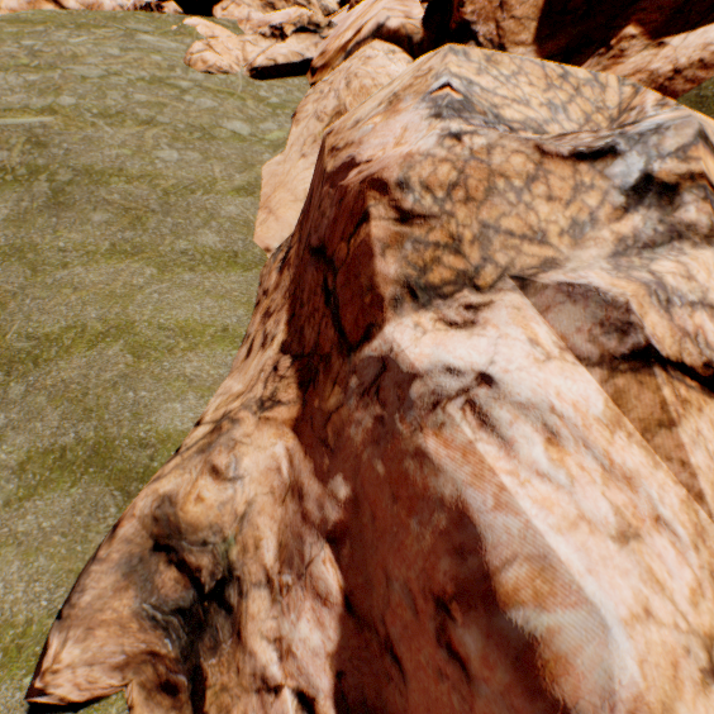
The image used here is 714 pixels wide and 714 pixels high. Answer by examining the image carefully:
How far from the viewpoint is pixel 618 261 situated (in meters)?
3.75

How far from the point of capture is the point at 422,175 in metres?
4.71

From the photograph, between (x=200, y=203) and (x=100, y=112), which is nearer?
(x=200, y=203)

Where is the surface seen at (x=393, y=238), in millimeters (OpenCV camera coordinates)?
(442, -1421, 4780)

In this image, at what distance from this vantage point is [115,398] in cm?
928

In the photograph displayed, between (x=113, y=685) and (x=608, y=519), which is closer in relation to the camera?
(x=608, y=519)

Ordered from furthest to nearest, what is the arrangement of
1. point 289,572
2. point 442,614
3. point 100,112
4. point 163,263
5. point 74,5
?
1. point 74,5
2. point 100,112
3. point 163,263
4. point 289,572
5. point 442,614

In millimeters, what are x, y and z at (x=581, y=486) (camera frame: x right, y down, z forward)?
(1522, 871, 2695)

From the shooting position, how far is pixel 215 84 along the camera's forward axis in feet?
55.6

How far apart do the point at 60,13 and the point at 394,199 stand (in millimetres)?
26795

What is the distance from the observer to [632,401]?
3223 millimetres

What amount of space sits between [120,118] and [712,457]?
1857 centimetres

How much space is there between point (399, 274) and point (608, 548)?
3.27 m

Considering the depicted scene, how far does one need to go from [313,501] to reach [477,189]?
173 inches

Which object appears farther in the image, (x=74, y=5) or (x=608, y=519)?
(x=74, y=5)

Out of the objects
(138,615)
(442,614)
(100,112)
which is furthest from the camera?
(100,112)

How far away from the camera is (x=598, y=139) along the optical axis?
4337 mm

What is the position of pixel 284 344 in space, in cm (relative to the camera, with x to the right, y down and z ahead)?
(-132, -23, 750)

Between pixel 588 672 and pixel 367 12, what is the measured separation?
23.0 meters

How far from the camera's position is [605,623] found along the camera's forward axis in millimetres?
2213

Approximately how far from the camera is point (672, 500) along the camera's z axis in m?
2.83

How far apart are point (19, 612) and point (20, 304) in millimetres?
7266

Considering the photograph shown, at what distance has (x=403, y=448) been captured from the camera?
401cm
